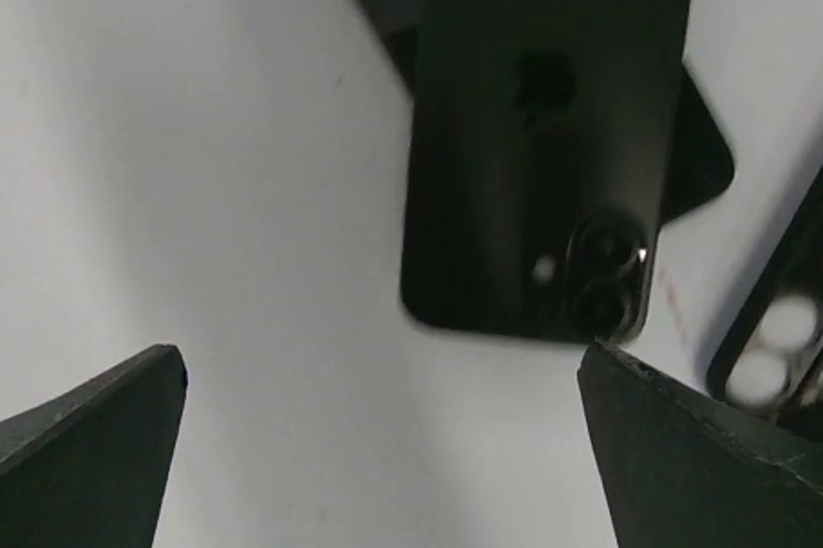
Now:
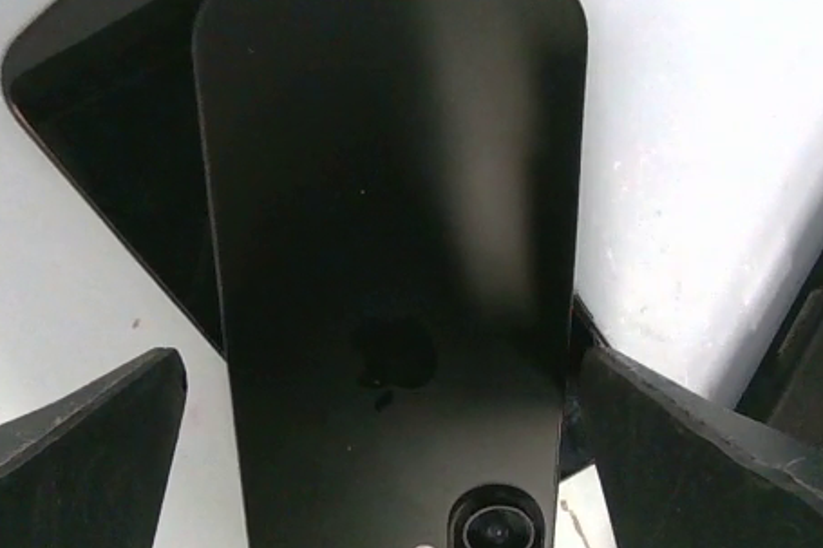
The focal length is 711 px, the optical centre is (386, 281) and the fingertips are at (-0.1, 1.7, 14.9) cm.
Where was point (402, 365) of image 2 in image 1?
[548, 89]
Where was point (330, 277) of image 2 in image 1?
[504, 15]
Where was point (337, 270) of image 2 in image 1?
[510, 10]
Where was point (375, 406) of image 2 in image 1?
[522, 126]
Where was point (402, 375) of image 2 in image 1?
[546, 101]
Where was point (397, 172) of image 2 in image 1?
out of view
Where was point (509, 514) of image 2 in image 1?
[618, 235]
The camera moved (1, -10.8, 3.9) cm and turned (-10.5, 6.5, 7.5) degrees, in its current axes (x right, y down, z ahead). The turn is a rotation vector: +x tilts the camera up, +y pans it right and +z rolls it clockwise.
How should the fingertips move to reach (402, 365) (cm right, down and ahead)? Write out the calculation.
Same point in image 1: (548, 89)
Lens distortion: small
With the camera's turn undone = (548, 89) rotated by (10.5, -6.5, -7.5) degrees = (437, -70)
Parallax in y = -70 - 365 = -435 px
Pixels from centre = -70 - 281 = -351 px
Depth = (focal length × move down - pixels from centre × move ahead) / parallax = (711 × (-10.8) - (-351) × 3.9) / (-435) = (-7678.8 - (-1368.9)) / (-435) = -6309.9 / (-435) = 14.5 cm
Right of the camera = (x - centre x) × depth / focal length = (402 - 386) × 14.5 / 711 = 0.3 cm
Down from the camera = (y - centre y) × depth / focal length = (365 - 281) × 14.5 / 711 = 1.7 cm
Offset = (right, down, depth) - fingertips = (0.3, 1.7, 14.5) - (-0.1, 1.7, 14.9) = (0.4, 0.0, -0.4) cm
Is that point where the fingertips would close? yes
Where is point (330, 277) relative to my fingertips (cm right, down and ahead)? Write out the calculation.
Same point in image 1: (504, 15)
Lens distortion: small
With the camera's turn undone = (504, 15) rotated by (10.5, -6.5, -7.5) degrees = (382, -152)
Parallax in y = -152 - 277 = -429 px
Pixels from centre = -152 - 281 = -433 px
Depth = (focal length × move down - pixels from centre × move ahead) / parallax = (711 × (-10.8) - (-433) × 3.9) / (-429) = (-7678.8 - (-1688.7)) / (-429) = -5990.1 / (-429) = 14.0 cm
Right of the camera = (x - centre x) × depth / focal length = (330 - 386) × 14.0 / 711 = -1.1 cm
Down from the camera = (y - centre y) × depth / focal length = (277 - 281) × 14.0 / 711 = -0.1 cm
Offset = (right, down, depth) - fingertips = (-1.1, -0.1, 14.0) - (-0.1, 1.7, 14.9) = (-1.0, -1.8, -0.9) cm
Is that point where the fingertips would close? no
